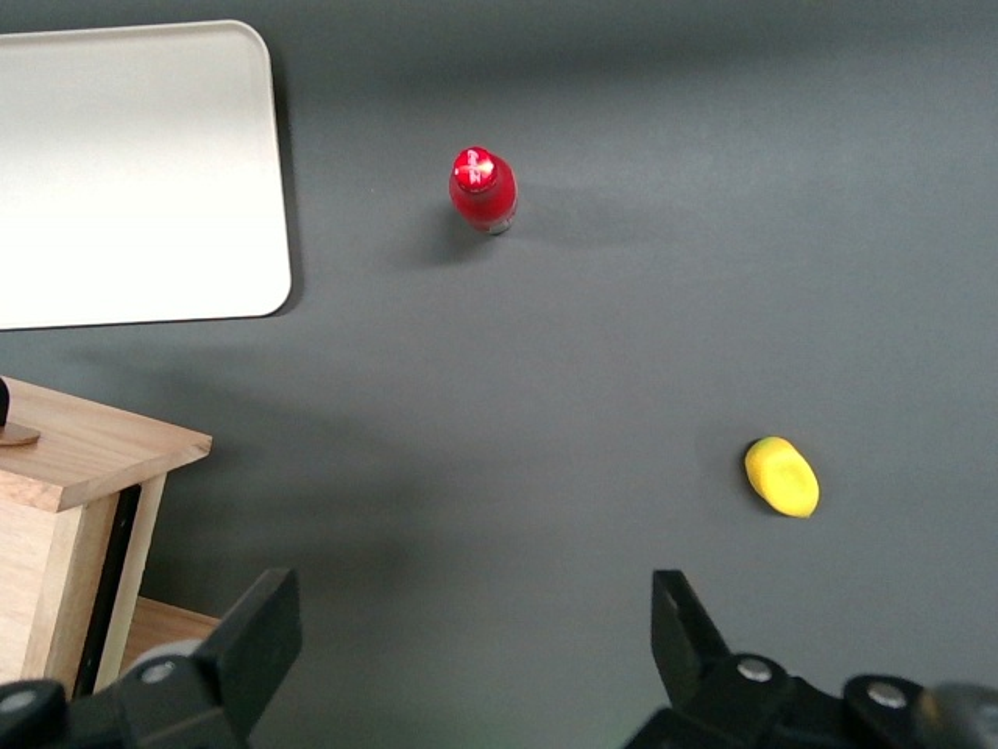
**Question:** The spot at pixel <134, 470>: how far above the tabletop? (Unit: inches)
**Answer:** 9.2

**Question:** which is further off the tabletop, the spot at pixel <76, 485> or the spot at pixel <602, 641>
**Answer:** spot at pixel <76, 485>

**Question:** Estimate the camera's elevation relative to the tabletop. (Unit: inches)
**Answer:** 23.2

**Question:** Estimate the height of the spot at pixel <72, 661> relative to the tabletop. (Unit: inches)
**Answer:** 9.3

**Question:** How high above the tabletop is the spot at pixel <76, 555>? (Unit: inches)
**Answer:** 10.0

